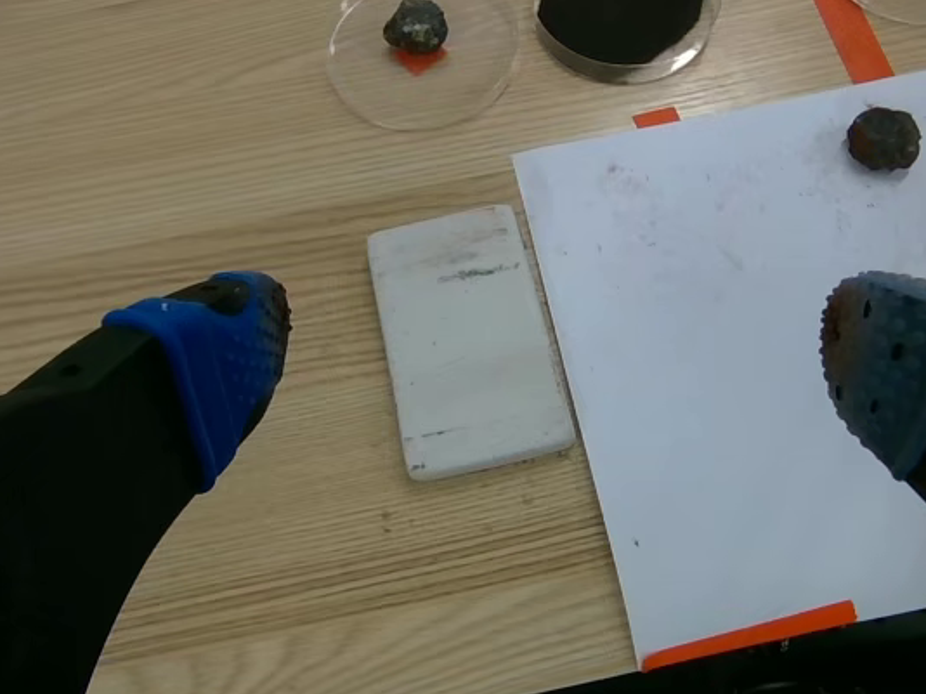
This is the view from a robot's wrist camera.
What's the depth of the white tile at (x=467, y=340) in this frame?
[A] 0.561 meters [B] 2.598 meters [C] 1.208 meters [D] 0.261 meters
D
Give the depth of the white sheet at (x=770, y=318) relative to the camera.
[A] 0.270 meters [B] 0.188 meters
A
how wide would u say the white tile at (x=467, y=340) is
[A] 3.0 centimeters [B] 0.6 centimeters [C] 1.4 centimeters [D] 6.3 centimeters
D
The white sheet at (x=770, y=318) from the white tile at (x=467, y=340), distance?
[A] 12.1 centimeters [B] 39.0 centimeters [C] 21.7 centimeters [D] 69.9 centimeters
A
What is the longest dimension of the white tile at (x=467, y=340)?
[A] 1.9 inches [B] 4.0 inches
B
